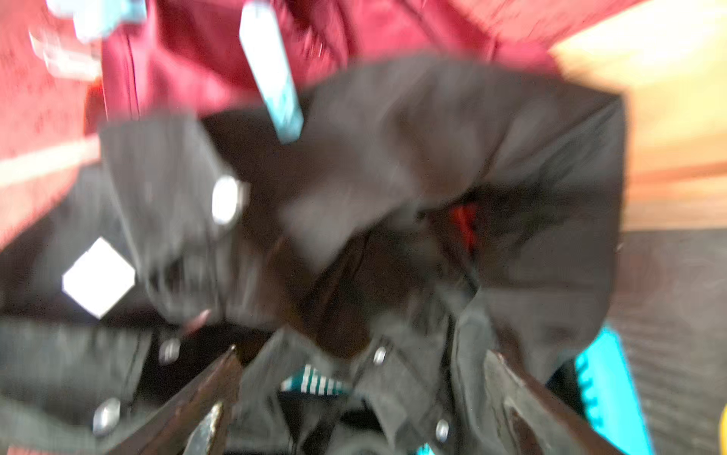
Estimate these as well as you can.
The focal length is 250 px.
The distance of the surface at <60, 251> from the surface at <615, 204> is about three hundred thirty-two millimetres.
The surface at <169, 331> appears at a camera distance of one hundred sixty-six millimetres.
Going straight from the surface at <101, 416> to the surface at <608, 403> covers two hundred ninety-eight millimetres.
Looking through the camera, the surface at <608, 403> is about one hundred fifty-two millimetres away.
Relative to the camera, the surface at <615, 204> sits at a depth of one hundred sixty-one millimetres.
